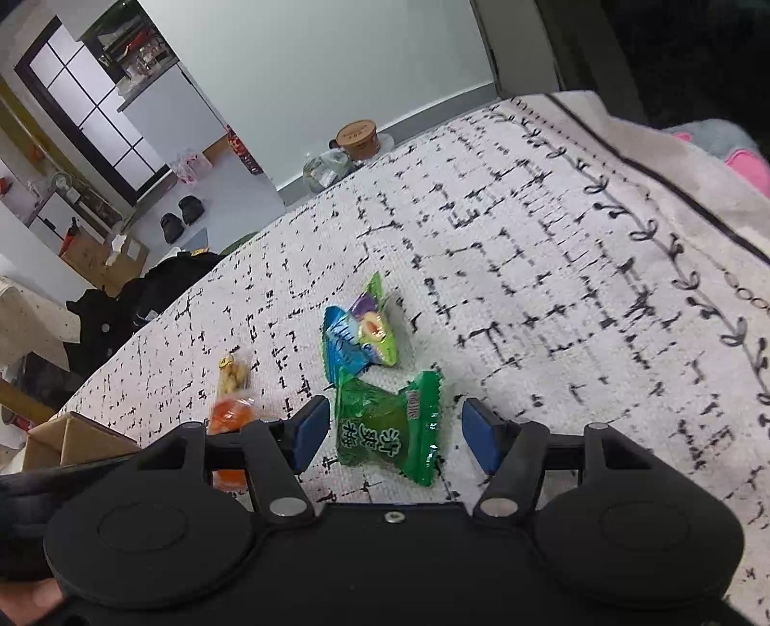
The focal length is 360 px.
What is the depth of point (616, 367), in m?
0.148
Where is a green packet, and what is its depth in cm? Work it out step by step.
Pixel: (394, 429)
Edges: (337, 428), (437, 428)
Size in the image = 437 - 337 = 100 px
True size ~ 4.7 cm
Distance from the camera = focal length * true size / size in the image = 360 * 4.7 / 100 = 16.9 cm
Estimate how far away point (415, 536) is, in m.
0.050
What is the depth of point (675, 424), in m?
0.118
